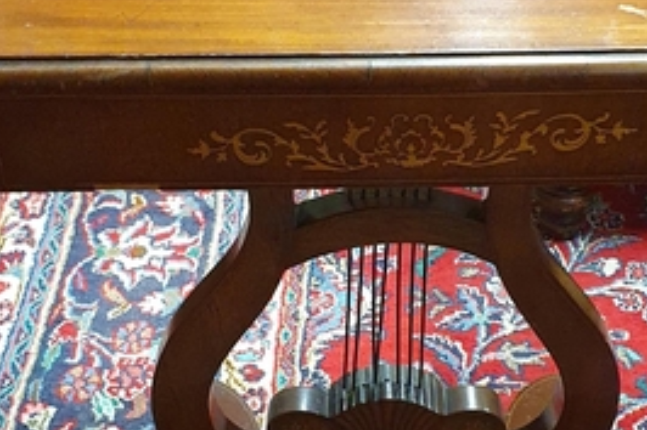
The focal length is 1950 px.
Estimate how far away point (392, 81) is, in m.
1.139
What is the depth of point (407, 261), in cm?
193.4
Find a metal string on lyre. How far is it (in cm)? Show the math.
Pixel: (385, 321)
Edges: (375, 399), (392, 241)
Span in pixels = sqrt((392 - 375)^2 + (399 - 241)^2) = 159 px
Actual span: about 14.5 cm
Depth = focal length * actual span / span in pixels = 1950 * 14.5 / 159 = 177.8 cm
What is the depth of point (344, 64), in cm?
113.6
